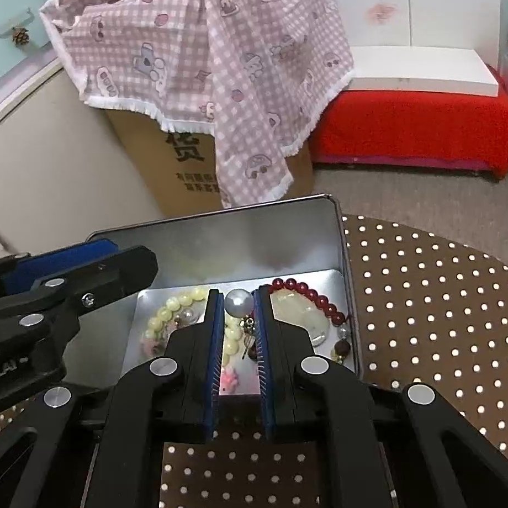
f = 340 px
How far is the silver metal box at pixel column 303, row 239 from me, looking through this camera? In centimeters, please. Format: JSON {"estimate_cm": 18.5}
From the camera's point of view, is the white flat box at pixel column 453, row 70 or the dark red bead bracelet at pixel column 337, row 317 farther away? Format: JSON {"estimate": "white flat box"}
